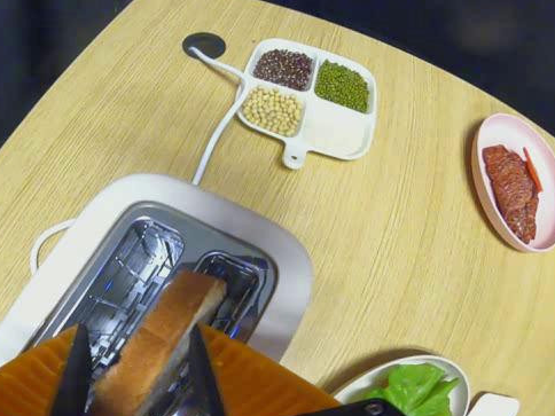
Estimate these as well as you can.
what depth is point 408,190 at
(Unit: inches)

about 16.2 inches

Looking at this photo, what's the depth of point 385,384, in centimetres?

about 31.5 centimetres

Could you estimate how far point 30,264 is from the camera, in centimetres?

about 30.8 centimetres

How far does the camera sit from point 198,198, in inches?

about 7.3 inches

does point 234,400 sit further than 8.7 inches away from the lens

no

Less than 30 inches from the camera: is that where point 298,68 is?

yes

